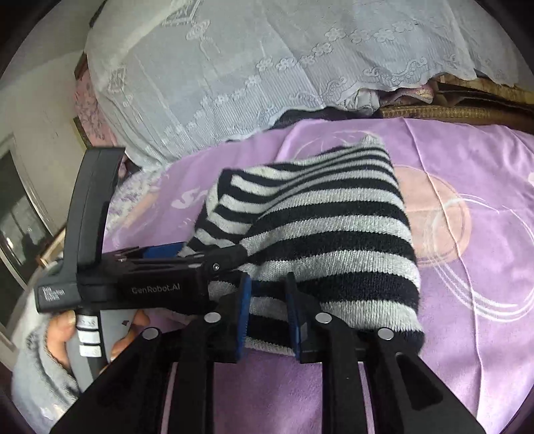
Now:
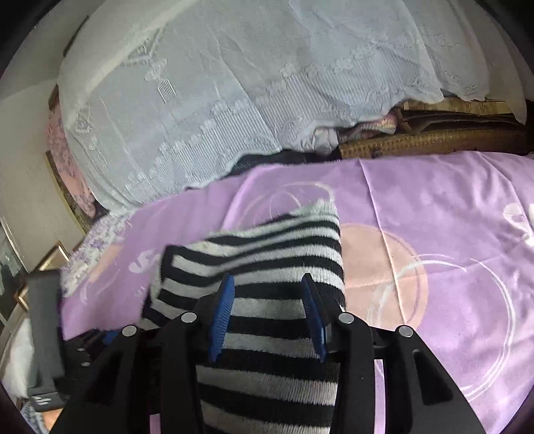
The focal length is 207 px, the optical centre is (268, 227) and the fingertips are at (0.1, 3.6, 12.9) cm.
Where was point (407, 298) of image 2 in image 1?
[454, 224]
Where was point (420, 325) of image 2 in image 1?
[467, 247]
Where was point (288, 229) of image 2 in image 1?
[343, 157]
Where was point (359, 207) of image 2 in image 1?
[406, 153]
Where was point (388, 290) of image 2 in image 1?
[438, 216]
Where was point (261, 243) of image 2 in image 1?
[318, 168]
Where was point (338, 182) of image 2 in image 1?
[385, 132]
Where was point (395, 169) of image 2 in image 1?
[435, 127]
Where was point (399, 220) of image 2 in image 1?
[441, 167]
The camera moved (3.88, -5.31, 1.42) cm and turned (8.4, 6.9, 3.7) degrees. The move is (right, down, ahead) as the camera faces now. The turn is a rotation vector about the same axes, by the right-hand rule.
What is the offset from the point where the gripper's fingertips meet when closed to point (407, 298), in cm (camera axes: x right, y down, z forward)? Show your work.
Match in image 1: (454, 224)
Lens distortion: too large to triangulate
Depth by eye ≈ 14.0 cm
Right of the camera ≈ 11.8 cm
Down from the camera ≈ 6.0 cm
Offset = (right, down, depth) - fingertips = (11.8, 6.0, 14.0) - (0.1, 3.6, 12.9) = (11.7, 2.4, 1.1) cm
Between the fingers? no
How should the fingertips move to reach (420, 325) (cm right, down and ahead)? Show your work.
Match in image 1: (467, 247)
Lens distortion: too large to triangulate
Depth by eye ≈ 11.6 cm
Right of the camera ≈ 12.0 cm
Down from the camera ≈ 7.7 cm
Offset = (right, down, depth) - fingertips = (12.0, 7.7, 11.6) - (0.1, 3.6, 12.9) = (11.9, 4.1, -1.3) cm
Between the fingers? no
